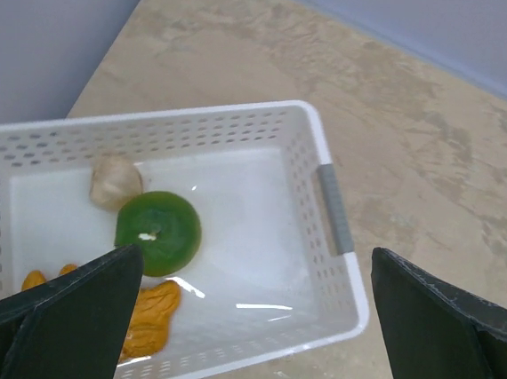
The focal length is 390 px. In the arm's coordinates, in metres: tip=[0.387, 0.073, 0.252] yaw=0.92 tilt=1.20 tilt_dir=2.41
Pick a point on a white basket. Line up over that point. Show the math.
White basket: at (276, 303)
Spot straight below the gripper: (216, 300)
Gap right in the picture ~ 0.058 m
Gap up in the picture ~ -0.001 m
Picture right, in the arm's axes = (cos(yaw), sin(yaw)) = (cos(0.92), sin(0.92)) = (0.606, 0.796)
Picture up, in the arm's axes = (-sin(yaw), cos(yaw)) = (-0.796, 0.606)
Move = gap right * picture right + gap up * picture up = 0.058 * (0.606, 0.796) + (-0.001) * (-0.796, 0.606) = (0.036, 0.046) m
Goal = tip + move = (0.387, 0.073) + (0.036, 0.046) = (0.423, 0.119) m
Distance to move = sqrt(0.036**2 + 0.046**2) = 0.058 m
Lined up before moving (within 0.02 m)? 0.058 >= 0.02, so no
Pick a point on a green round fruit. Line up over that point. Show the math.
Green round fruit: at (157, 217)
Spot straight below the gripper: (216, 300)
Gap right in the picture ~ -0.056 m
Gap up in the picture ~ 0.062 m
Picture right, in the arm's axes = (cos(yaw), sin(yaw)) = (cos(0.92), sin(0.92)) = (0.606, 0.796)
Picture up, in the arm's axes = (-sin(yaw), cos(yaw)) = (-0.796, 0.606)
Move = gap right * picture right + gap up * picture up = -0.056 * (0.606, 0.796) + 0.062 * (-0.796, 0.606) = (-0.083, -0.007) m
Goal = tip + move = (0.387, 0.073) + (-0.083, -0.007) = (0.304, 0.066) m
Distance to move = sqrt((-0.083)**2 + (-0.007)**2) = 0.083 m
Lined up before moving (within 0.02 m)? 0.083 >= 0.02, so no
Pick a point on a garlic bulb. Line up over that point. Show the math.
Garlic bulb: at (116, 177)
Spot straight below the gripper: (216, 300)
Gap right in the picture ~ -0.095 m
Gap up in the picture ~ 0.097 m
Picture right, in the arm's axes = (cos(yaw), sin(yaw)) = (cos(0.92), sin(0.92)) = (0.606, 0.796)
Picture up, in the arm's axes = (-sin(yaw), cos(yaw)) = (-0.796, 0.606)
Move = gap right * picture right + gap up * picture up = -0.095 * (0.606, 0.796) + 0.097 * (-0.796, 0.606) = (-0.135, -0.017) m
Goal = tip + move = (0.387, 0.073) + (-0.135, -0.017) = (0.252, 0.056) m
Distance to move = sqrt((-0.135)**2 + (-0.017)**2) = 0.136 m
Lined up before moving (within 0.02 m)? 0.136 >= 0.02, so no
